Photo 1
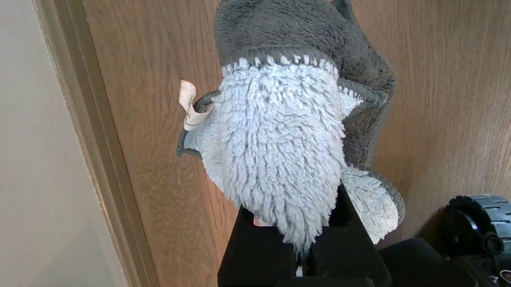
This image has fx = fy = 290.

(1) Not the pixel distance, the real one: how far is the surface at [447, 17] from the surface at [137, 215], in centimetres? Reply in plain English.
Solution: roughly 58.6 centimeters
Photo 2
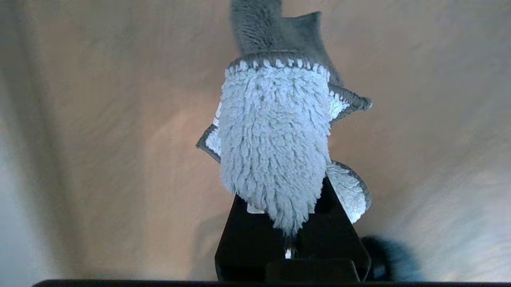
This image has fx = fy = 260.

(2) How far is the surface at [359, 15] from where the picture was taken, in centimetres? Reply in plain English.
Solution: I'd say 28.5 centimeters.
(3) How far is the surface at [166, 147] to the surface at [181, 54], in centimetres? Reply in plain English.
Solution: About 14.7 centimeters.
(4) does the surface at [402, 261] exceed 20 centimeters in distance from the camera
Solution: yes
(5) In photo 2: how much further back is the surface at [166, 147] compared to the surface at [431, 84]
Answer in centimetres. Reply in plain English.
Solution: 6.0 centimeters, approximately.
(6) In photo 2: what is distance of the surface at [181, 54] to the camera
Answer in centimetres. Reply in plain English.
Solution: Maybe 30.8 centimeters.
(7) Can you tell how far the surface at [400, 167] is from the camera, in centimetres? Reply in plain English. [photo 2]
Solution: I'd estimate 41.7 centimeters.
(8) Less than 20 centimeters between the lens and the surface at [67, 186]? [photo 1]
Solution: no
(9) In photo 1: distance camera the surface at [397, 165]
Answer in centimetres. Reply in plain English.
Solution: 49.0 centimeters or so.
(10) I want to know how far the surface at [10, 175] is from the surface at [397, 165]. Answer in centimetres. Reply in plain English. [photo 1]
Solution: About 53.5 centimeters apart.
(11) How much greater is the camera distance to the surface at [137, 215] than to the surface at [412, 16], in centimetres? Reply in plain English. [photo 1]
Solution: The gap is 13.7 centimeters.
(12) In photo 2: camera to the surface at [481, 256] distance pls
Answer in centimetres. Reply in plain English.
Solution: 56.7 centimeters, roughly.
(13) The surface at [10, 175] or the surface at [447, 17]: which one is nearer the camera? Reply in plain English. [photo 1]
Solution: The surface at [10, 175].
